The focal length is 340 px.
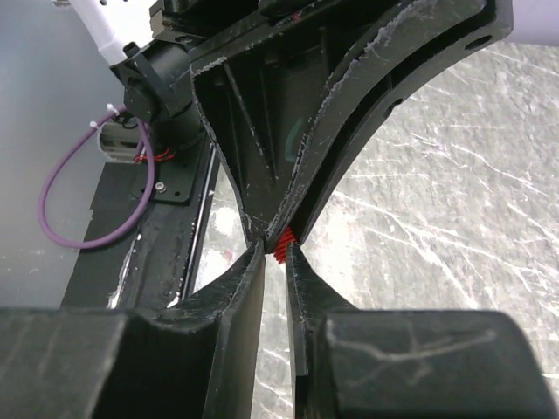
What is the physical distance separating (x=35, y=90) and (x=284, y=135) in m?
0.519

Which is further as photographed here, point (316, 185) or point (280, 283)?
point (280, 283)

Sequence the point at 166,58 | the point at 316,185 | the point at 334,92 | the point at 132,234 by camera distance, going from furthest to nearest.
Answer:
the point at 132,234 → the point at 166,58 → the point at 316,185 → the point at 334,92

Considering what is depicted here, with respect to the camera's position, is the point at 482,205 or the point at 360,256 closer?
the point at 360,256

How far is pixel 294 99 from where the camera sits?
0.119 metres

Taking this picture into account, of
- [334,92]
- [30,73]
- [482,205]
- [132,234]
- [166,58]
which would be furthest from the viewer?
[30,73]

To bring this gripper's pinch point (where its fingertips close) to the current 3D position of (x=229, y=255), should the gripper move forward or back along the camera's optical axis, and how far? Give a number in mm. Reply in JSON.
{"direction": "forward", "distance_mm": 238}

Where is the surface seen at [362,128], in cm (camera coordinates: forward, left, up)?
(12.4, -2.8, 2.9)

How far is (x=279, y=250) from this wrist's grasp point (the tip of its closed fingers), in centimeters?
0.4

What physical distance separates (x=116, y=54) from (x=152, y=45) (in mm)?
33

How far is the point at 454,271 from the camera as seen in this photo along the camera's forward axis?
1.265 feet

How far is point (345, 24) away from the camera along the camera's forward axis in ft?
0.314

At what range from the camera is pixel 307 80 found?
0.114 metres

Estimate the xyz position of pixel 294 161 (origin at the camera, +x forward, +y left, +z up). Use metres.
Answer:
(0.126, -0.003, 0.017)

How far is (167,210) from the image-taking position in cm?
40.5

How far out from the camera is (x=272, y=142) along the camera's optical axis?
0.433 ft

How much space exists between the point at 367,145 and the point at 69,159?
0.385 metres

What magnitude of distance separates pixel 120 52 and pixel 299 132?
0.262 m

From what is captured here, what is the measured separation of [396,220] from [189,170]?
10.19 inches

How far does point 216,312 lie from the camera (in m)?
0.076

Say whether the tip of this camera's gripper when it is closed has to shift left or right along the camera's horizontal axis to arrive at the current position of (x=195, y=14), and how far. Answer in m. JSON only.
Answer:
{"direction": "left", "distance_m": 0.026}

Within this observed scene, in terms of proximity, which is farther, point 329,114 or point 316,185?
point 316,185

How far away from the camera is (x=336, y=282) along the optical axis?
1.233 feet

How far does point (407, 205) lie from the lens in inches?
16.58

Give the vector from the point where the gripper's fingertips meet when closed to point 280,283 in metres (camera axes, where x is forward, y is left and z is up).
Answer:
(0.225, 0.000, -0.064)

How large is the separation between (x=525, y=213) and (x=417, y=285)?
0.580ft

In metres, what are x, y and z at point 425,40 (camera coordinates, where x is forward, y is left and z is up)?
(0.091, -0.037, 0.045)
